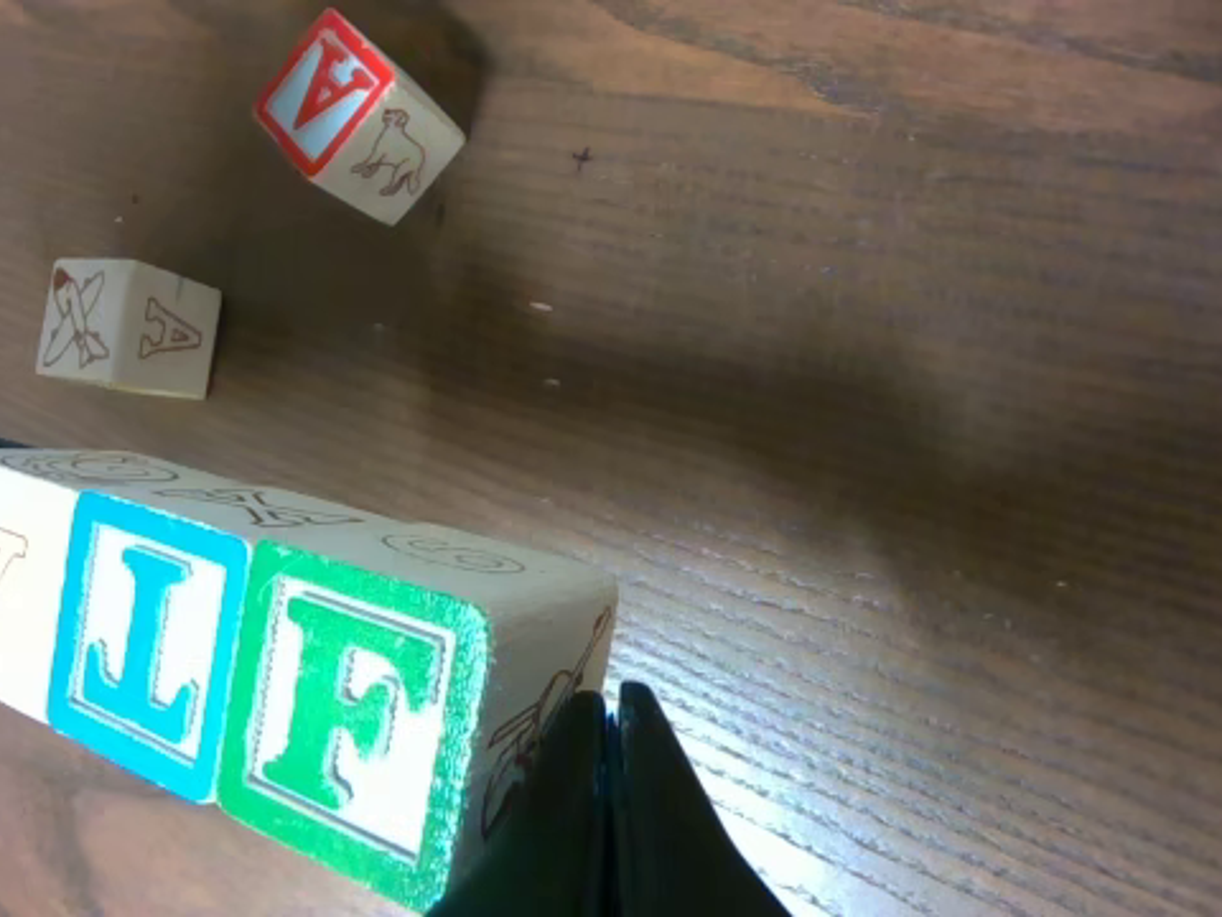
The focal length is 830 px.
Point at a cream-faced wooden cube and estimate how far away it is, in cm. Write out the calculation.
Pixel: (357, 126)
Edges: (309, 175), (400, 72)
Apparent size = √((400 − 309)² + (175 − 72)²) = 137 px
Real size ≈ 2.9 cm
Distance = focal length × real size ÷ apparent size = 830 × 2.9 ÷ 137 = 17.6 cm
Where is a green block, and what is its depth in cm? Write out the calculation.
Pixel: (365, 650)
Edges: (327, 861), (376, 575)
Apparent size = √((376 − 327)² + (861 − 575)²) = 290 px
Real size ≈ 2.8 cm
Distance = focal length × real size ÷ apparent size = 830 × 2.8 ÷ 290 = 8.0 cm
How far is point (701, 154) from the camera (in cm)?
17.6
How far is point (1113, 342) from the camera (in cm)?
14.3
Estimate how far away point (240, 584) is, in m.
0.084
